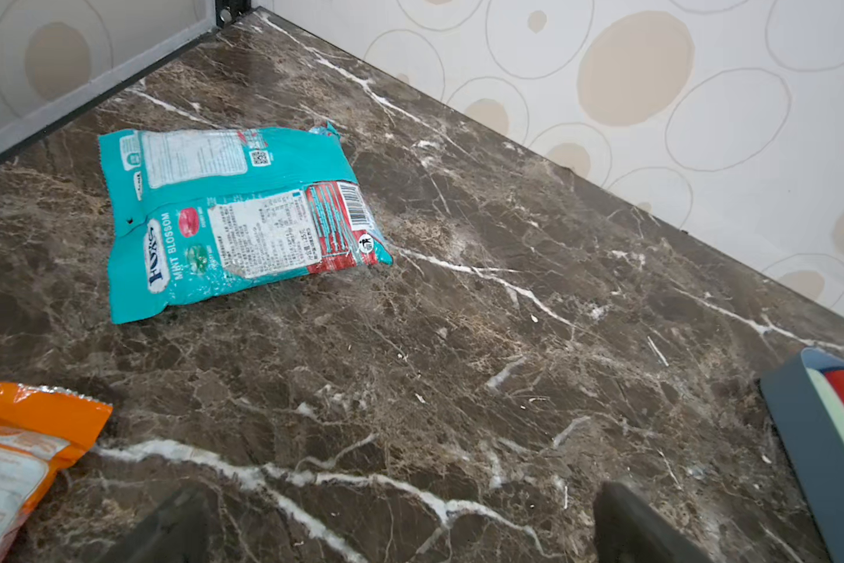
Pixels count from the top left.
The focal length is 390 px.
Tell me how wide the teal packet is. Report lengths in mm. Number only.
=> 151
